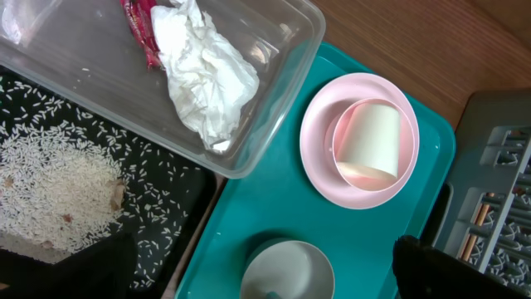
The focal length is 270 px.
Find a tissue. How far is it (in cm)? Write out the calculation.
Position in the image: (212, 78)
Edges: (151, 16), (239, 120)
Apparent span = √((239 − 151)² + (120 − 16)²) = 136 px
Actual span ≈ 14.1 cm
Depth = focal length × actual span / apparent span = 270 × 14.1 / 136 = 28.0 cm
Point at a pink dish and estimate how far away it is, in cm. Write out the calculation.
Position in the image: (357, 86)
Edges: (360, 73), (360, 208)
Apparent span = 208 − 73 = 135 px
Actual span ≈ 18.8 cm
Depth = focal length × actual span / apparent span = 270 × 18.8 / 135 = 37.6 cm
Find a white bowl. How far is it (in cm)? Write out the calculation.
Position in the image: (290, 271)
Edges: (246, 269), (332, 269)
Apparent span = 332 − 246 = 86 px
Actual span ≈ 11.1 cm
Depth = focal length × actual span / apparent span = 270 × 11.1 / 86 = 34.8 cm
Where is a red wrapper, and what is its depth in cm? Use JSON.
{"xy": [135, 13], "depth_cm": 27.4}
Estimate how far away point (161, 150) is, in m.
0.321
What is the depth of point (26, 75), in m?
0.233
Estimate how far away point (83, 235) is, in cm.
30.5
